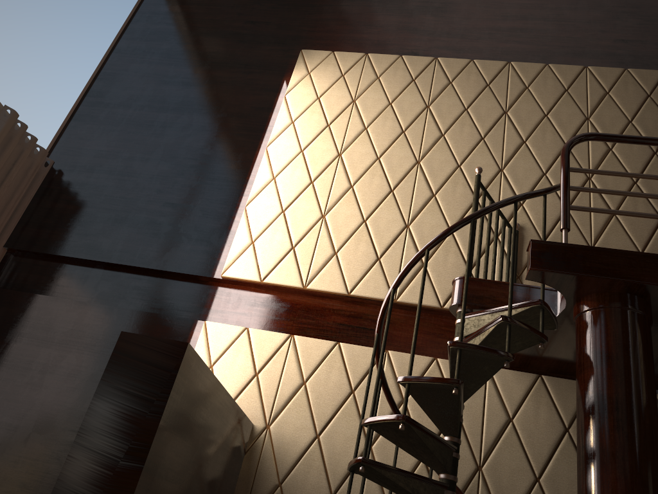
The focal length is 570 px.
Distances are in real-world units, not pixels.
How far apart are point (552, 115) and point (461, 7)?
155cm

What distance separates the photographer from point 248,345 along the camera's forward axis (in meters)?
3.61

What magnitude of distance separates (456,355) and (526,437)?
3.36 ft

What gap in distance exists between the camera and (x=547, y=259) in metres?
2.55

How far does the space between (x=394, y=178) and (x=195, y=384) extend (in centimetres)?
234

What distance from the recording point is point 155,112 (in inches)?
193

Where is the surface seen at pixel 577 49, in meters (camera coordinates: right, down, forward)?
(2.09, -1.65, 4.79)

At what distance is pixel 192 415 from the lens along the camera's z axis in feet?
8.03

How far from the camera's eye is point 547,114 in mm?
4410

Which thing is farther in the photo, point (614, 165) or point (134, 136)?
point (134, 136)

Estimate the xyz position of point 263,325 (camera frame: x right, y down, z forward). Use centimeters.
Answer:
(-43, 52, 379)

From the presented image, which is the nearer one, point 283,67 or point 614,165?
point 614,165

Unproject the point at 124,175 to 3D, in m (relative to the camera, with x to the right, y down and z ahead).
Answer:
(-1.63, -0.57, 4.54)

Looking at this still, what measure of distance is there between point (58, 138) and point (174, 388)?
11.3 ft

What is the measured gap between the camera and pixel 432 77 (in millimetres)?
4748

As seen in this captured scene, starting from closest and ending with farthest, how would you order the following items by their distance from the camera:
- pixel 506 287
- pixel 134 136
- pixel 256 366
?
pixel 506 287, pixel 256 366, pixel 134 136

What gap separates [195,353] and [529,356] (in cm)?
195

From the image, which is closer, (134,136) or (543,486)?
(543,486)

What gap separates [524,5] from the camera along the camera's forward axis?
516cm

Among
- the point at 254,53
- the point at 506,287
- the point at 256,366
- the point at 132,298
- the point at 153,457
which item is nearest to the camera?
the point at 153,457

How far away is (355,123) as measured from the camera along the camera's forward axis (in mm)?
4547

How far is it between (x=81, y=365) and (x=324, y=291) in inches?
64.8

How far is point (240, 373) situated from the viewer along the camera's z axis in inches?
138
